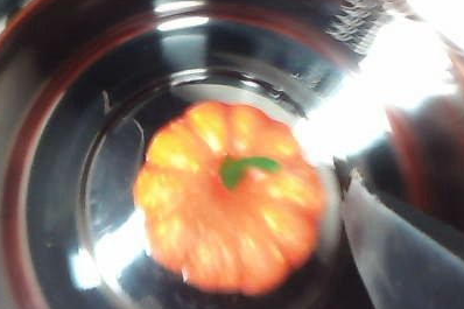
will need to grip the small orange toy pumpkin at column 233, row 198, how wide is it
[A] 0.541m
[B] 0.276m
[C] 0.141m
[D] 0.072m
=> D
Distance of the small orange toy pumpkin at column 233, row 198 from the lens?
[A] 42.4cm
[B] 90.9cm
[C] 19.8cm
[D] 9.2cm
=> C
